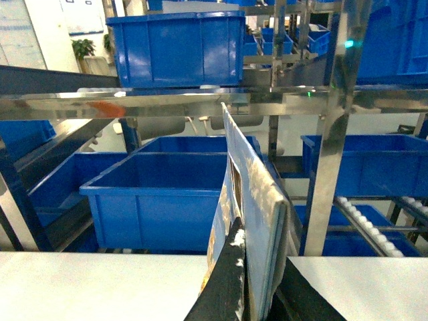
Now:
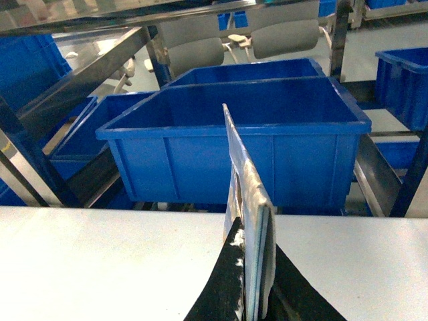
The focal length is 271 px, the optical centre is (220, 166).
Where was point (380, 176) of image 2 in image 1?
[295, 228]
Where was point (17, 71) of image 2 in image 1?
[13, 135]
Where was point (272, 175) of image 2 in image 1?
hidden
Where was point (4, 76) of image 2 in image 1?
[3, 139]
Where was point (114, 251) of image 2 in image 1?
[87, 286]
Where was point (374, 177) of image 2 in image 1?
[293, 228]
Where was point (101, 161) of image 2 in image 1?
[72, 213]
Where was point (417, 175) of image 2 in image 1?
[308, 227]
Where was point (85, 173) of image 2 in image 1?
[59, 223]
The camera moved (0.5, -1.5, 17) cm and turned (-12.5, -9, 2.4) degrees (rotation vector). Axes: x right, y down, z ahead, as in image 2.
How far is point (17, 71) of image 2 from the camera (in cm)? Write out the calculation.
Match in image 1: (13, 135)
Lens distortion: small
With the camera's turn undone = (13, 135) rotated by (12.5, 9, -2.4) degrees = (64, 86)
Shift in x = 64 - 17 = 47 px
Pixels from centre = 64 - 220 = -156 px
Depth = (focal length * move right - pixels from centre * move ahead) / shift = (271 * 0.5 - (-156) * 17) / 47 = (135.5 - (-2652)) / 47 = 2787.5 / 47 = 59.3 cm
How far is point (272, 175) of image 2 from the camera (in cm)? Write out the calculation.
Match in image 1: hidden, so can't triangulate
Estimated depth ≈ 46.7 cm
